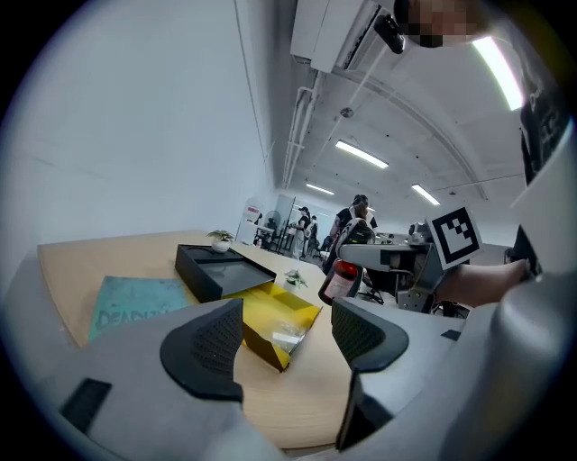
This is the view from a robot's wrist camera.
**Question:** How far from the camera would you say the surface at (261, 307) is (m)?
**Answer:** 0.331 m

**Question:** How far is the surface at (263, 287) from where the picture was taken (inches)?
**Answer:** 16.5 in

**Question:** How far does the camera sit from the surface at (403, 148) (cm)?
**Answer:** 253.4 cm

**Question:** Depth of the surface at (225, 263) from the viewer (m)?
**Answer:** 0.399 m

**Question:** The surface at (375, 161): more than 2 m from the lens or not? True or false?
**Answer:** true

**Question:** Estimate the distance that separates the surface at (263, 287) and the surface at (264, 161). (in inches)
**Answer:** 113.1 in

